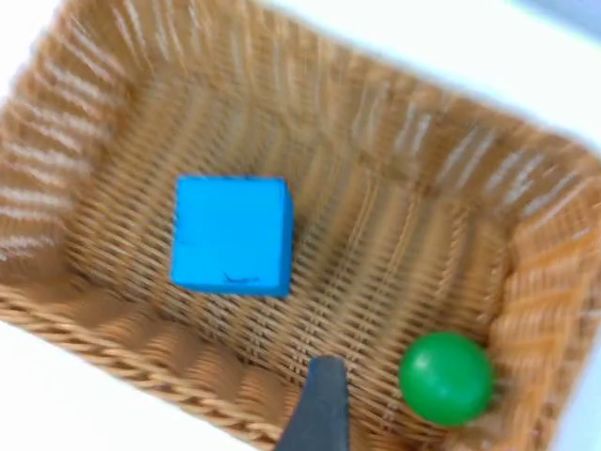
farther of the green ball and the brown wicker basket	the brown wicker basket
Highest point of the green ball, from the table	5 cm
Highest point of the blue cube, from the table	7 cm
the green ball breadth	4 cm
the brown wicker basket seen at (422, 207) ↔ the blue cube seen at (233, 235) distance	11 cm
